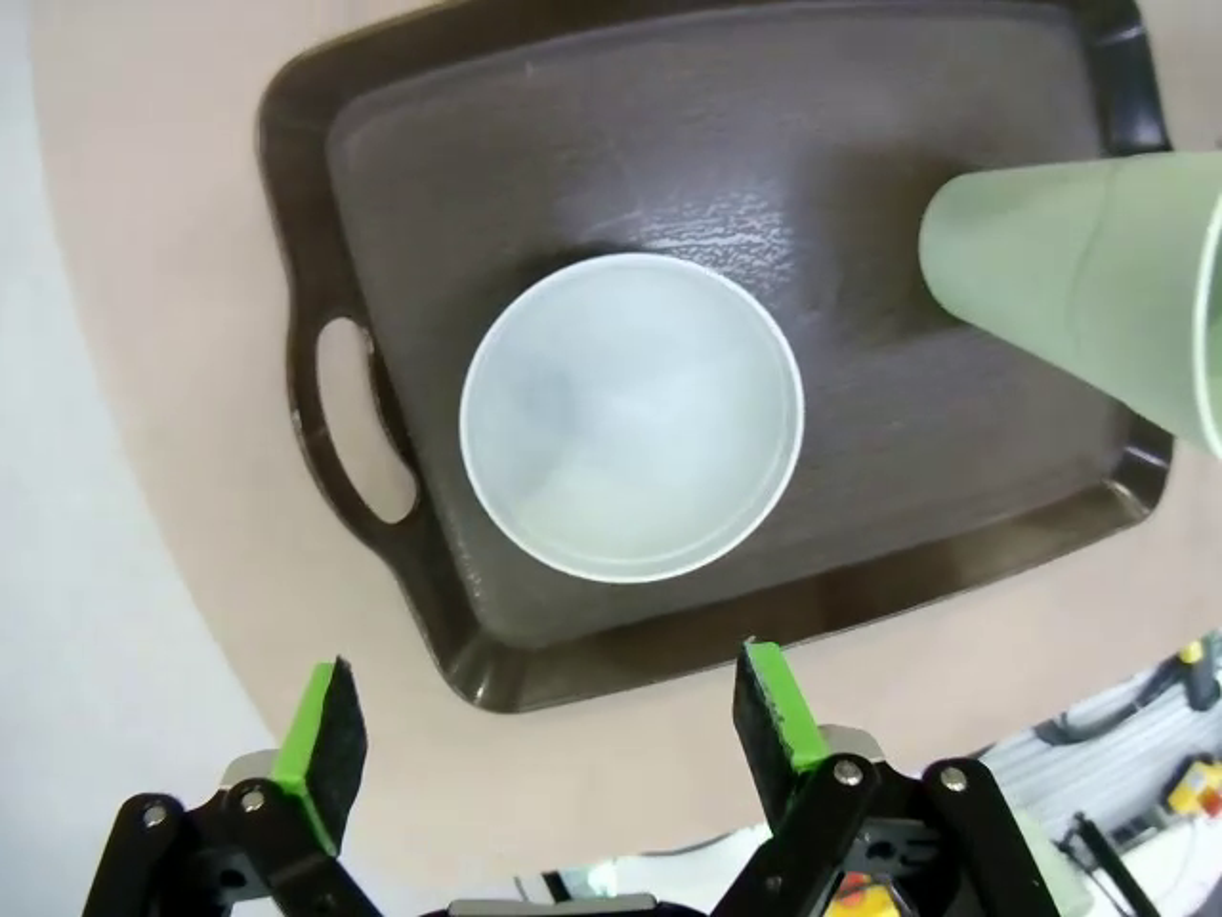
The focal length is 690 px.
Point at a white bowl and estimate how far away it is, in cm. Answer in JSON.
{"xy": [631, 413], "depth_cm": 26.7}
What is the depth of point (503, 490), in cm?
24.3
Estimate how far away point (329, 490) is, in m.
0.248
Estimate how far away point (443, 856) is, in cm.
37.8
